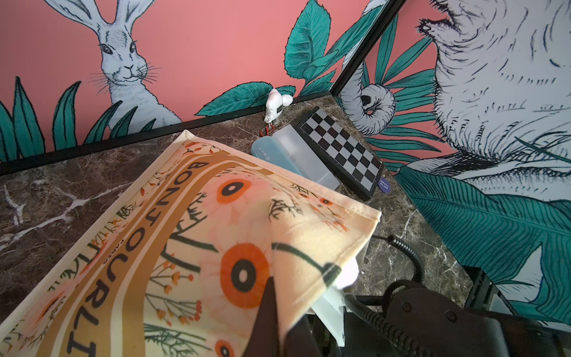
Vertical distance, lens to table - 41.9 centimetres.
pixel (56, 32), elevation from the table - 18.6 centimetres.
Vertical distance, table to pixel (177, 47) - 16.0 centimetres.
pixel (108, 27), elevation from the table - 19.2 centimetres.
